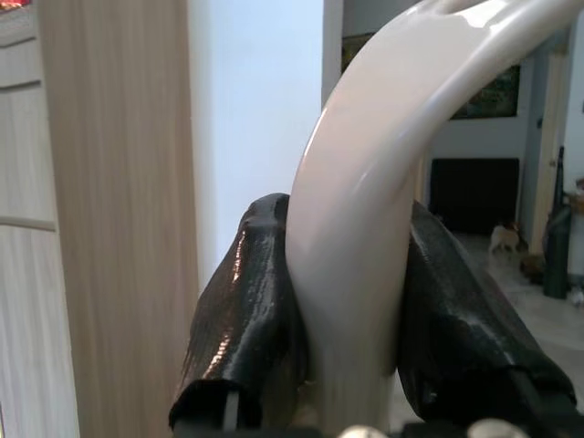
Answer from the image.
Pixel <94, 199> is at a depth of 93.2 centimeters.
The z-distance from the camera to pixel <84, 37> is 87.4 centimeters.
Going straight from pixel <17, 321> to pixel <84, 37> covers 78.1 centimeters.
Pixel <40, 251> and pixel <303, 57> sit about 83.2 centimeters from each other.
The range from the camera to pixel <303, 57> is 97.2 centimeters.
